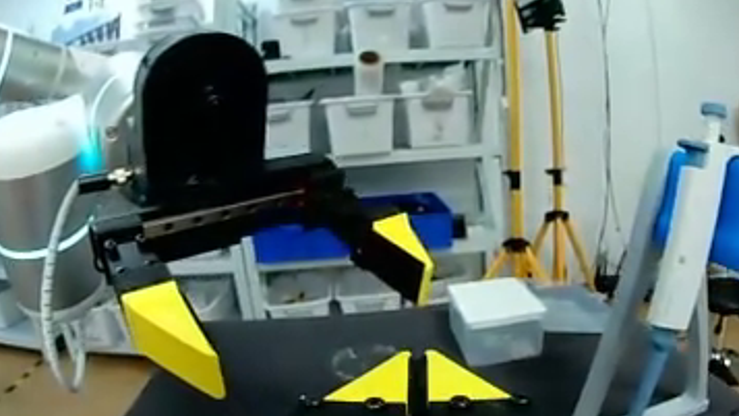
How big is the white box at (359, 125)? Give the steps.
Actual span: about 25.6 cm
Endpoints: (327, 127), (391, 124)
Apparent span = sqrt((391 - 327)^2 + (127 - 124)^2) = 64 px
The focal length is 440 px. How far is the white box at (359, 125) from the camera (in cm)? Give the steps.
Depth = focal length * actual span / apparent span = 440 * 25.6 / 64 = 176.0 cm
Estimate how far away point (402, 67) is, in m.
1.938
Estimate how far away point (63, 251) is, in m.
0.253
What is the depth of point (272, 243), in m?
1.734
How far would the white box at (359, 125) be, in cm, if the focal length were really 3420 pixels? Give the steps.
Depth = focal length * actual span / apparent span = 3420 * 25.6 / 64 = 1368.0 cm
